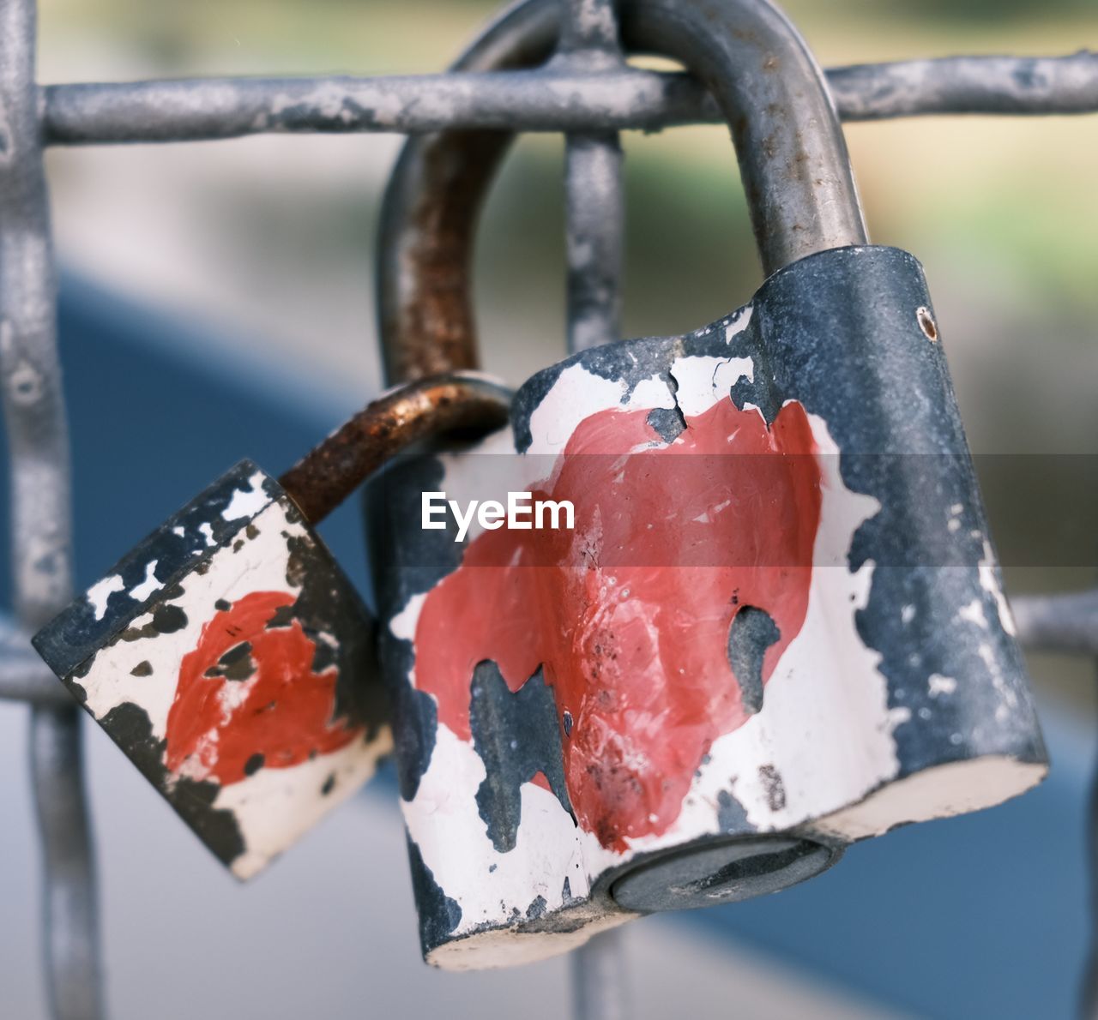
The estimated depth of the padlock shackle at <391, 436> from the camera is 178 mm.
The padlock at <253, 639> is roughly 31 mm across.
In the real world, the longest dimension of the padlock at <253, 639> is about 50 mm.
